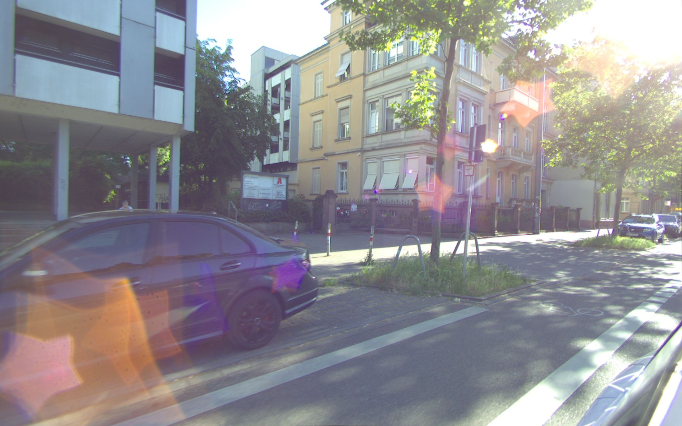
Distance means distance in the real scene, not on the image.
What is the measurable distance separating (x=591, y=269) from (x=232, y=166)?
18.2 meters

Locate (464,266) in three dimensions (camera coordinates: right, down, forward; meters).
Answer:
(2.80, 1.22, 7.70)

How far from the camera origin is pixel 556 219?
1005 inches

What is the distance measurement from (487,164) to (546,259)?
15605 millimetres

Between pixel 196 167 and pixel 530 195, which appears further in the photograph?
pixel 530 195

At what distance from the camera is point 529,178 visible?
32034 mm

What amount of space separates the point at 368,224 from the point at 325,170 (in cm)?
953

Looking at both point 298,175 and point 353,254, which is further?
point 298,175

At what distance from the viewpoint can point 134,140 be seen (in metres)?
18.3

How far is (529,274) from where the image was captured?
26.7ft

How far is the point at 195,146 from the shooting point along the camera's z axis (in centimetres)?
2329

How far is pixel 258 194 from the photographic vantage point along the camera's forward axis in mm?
16641

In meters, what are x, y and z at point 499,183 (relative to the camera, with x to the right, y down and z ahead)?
(12.97, -1.95, 28.10)

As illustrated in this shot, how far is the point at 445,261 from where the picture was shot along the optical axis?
7.33 metres

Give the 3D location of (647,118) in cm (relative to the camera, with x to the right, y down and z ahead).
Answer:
(1160, -327, 1315)

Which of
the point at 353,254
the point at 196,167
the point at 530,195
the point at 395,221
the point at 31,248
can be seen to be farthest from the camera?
the point at 530,195

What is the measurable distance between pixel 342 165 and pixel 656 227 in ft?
62.1

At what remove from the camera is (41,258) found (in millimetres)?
2730

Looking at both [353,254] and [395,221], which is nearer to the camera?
[353,254]

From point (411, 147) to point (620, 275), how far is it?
14.0 metres

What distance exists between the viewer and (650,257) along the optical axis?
12405 mm

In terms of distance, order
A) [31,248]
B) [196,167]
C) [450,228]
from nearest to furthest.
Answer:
[31,248]
[450,228]
[196,167]

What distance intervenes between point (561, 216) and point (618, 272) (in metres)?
22.4
